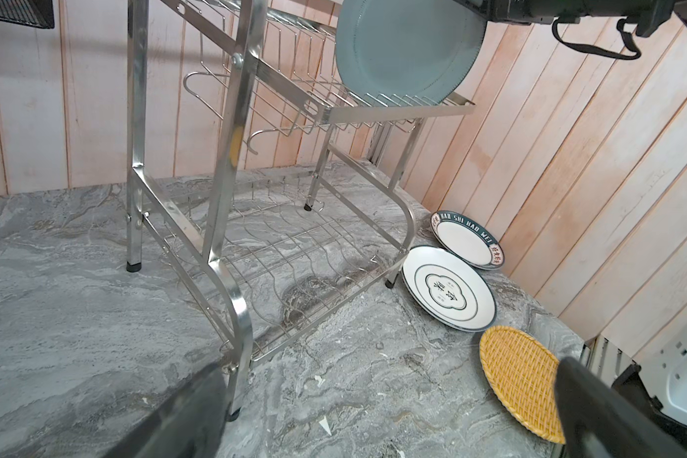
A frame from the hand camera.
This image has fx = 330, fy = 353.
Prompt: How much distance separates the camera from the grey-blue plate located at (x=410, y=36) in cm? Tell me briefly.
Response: About 41.9 cm from the camera.

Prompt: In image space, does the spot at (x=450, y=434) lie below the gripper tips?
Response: Yes.

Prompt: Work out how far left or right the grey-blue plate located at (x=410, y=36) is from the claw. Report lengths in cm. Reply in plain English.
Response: 3.2 cm to the right to line up with the grey-blue plate located at (x=410, y=36).

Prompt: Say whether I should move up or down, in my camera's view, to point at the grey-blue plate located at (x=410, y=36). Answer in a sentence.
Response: The answer is up.

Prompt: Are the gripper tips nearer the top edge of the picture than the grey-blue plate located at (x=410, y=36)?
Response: No.

